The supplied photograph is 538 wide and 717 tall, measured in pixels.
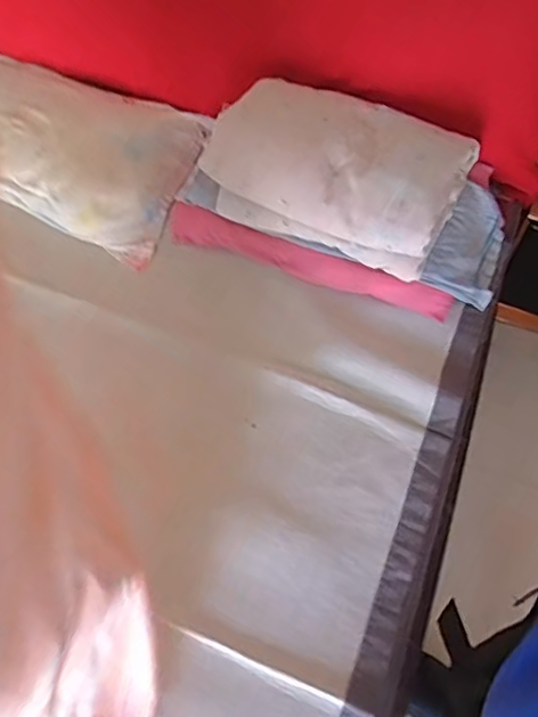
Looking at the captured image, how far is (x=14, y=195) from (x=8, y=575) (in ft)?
3.324

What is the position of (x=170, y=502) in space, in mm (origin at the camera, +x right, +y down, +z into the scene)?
(-167, 237, 1121)

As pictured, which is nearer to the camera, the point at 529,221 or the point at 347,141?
the point at 347,141

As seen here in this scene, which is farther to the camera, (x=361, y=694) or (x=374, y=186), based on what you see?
(x=374, y=186)

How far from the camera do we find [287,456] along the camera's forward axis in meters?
1.170

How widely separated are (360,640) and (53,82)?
138.1 centimetres

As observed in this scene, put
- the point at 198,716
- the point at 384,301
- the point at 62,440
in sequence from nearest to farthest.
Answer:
the point at 62,440, the point at 198,716, the point at 384,301

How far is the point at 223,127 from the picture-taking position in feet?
3.914

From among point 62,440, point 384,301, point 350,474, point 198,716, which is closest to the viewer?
point 62,440

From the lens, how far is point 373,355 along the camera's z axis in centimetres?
122.0

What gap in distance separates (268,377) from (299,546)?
0.306 m

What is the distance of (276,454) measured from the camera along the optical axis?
1173 millimetres

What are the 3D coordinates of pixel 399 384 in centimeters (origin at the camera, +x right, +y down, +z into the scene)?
(24.4, 4.1, 119.2)

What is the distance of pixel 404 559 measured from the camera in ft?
3.558

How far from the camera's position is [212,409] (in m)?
1.200

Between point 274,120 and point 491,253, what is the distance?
20.36 inches

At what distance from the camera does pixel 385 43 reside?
1352 mm

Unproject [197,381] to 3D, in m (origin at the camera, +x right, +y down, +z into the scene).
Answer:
(-0.133, 0.035, 1.213)

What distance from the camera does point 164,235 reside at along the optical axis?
1392mm

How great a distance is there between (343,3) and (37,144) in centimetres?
76.2

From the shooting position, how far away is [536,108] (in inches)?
56.07

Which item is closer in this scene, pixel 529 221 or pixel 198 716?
pixel 198 716

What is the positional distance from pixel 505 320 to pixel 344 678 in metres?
0.997
